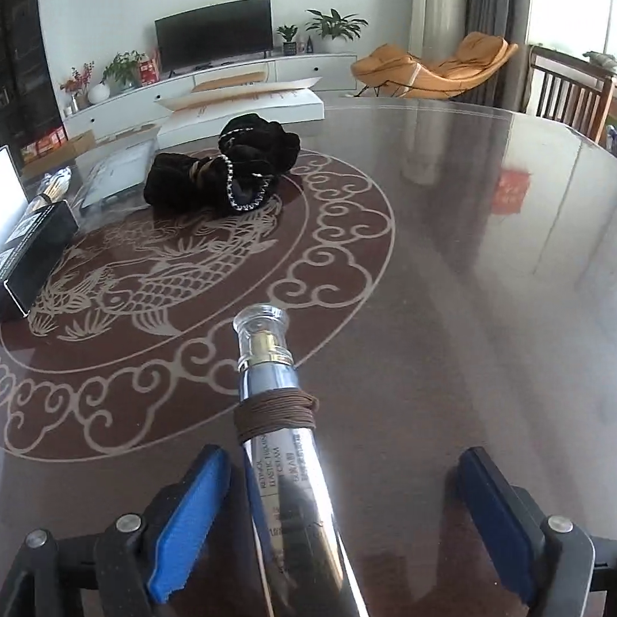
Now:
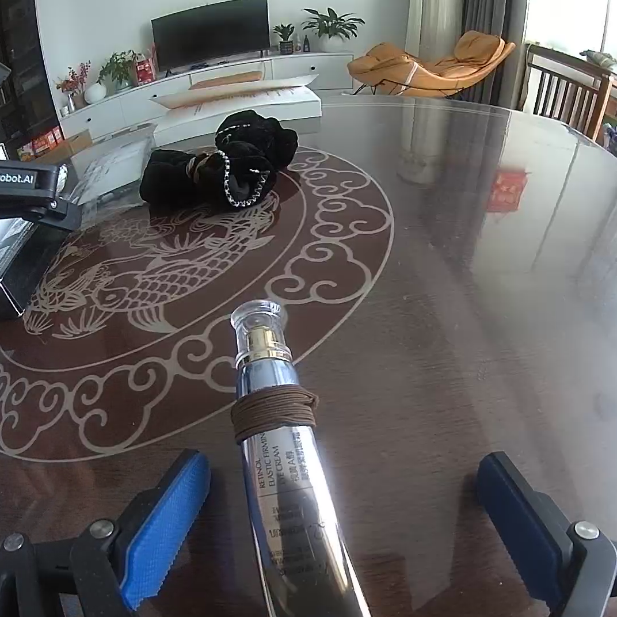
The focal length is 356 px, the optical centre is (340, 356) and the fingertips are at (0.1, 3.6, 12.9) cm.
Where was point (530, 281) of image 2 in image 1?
[532, 285]
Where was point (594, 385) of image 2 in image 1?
[597, 388]
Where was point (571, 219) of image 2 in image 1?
[573, 222]
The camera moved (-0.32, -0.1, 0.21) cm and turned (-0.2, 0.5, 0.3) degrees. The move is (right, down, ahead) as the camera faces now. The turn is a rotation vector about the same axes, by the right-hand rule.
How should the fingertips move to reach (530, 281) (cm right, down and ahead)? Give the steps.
In image 1: (532, 285)
Lens distortion: too large to triangulate
Depth by eye ≈ 17.6 cm
Right of the camera ≈ 10.6 cm
Down from the camera ≈ -4.2 cm
From the fingertips = (right, down, depth) - fingertips = (10.6, -4.2, 17.6) - (0.1, 3.6, 12.9) = (10.5, -7.8, 4.7) cm
Between the fingers? no
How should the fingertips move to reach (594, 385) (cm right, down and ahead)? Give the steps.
In image 1: (597, 388)
Lens distortion: too large to triangulate
Depth by eye ≈ 13.5 cm
Right of the camera ≈ 11.9 cm
Down from the camera ≈ 1.3 cm
From the fingertips = (right, down, depth) - fingertips = (11.9, 1.3, 13.5) - (0.1, 3.6, 12.9) = (11.8, -2.3, 0.6) cm
Between the fingers? no
